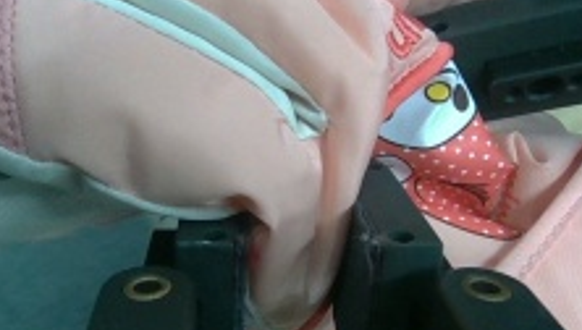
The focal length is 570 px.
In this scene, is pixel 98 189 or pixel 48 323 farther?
pixel 48 323

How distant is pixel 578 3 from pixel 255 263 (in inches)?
2.69

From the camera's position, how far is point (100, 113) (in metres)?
0.071

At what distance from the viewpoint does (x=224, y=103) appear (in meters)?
0.076

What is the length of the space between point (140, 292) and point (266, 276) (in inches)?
0.89

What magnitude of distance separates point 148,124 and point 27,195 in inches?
1.03

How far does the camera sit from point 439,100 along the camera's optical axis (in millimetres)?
96

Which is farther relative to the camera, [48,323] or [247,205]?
[48,323]

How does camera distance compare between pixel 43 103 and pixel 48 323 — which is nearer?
pixel 43 103

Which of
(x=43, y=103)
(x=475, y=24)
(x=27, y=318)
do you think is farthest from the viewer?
(x=27, y=318)

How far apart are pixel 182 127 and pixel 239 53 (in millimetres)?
13

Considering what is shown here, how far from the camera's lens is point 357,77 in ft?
0.276

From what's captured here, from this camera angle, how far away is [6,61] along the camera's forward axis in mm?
66

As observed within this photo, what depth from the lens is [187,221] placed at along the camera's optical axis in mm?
83

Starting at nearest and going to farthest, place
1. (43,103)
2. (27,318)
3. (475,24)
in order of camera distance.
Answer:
(43,103) < (475,24) < (27,318)

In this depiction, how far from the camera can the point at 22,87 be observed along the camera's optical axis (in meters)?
0.067

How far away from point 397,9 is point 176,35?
1.58 inches

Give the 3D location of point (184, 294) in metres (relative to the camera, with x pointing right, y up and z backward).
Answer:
(-0.013, -0.016, -0.069)

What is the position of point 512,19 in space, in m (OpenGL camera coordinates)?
(0.033, 0.022, -0.090)

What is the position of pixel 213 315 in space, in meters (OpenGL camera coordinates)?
(-0.011, -0.021, -0.079)

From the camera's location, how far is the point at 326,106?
0.276ft

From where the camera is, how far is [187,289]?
7.0 cm
